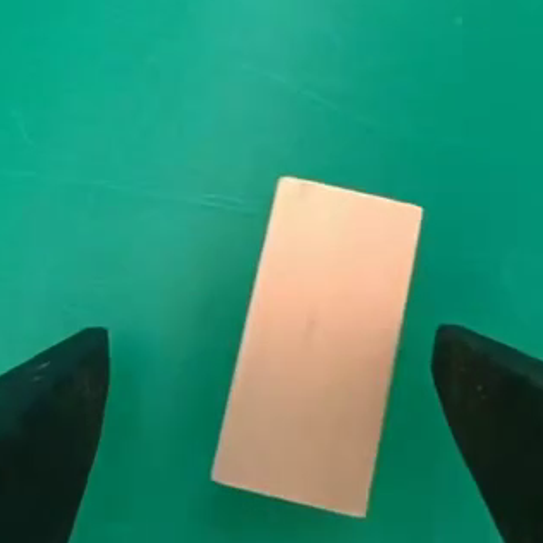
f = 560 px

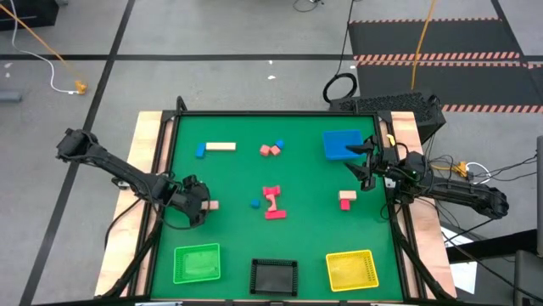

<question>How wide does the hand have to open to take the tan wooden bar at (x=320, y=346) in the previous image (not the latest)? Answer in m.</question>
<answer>Approximately 0.028 metres</answer>
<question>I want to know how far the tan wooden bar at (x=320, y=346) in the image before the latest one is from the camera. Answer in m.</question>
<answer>Approximately 0.102 metres</answer>
